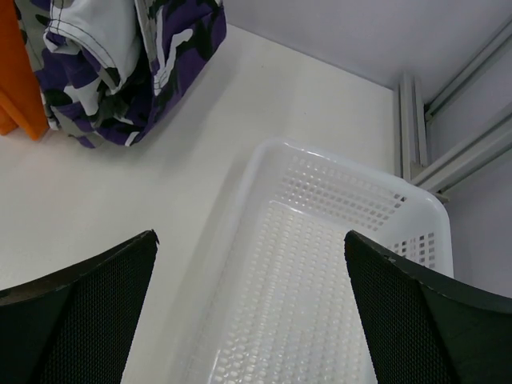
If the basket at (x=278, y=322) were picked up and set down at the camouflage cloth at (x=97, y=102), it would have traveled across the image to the left.
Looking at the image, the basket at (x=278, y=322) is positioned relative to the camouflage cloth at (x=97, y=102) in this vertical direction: down.
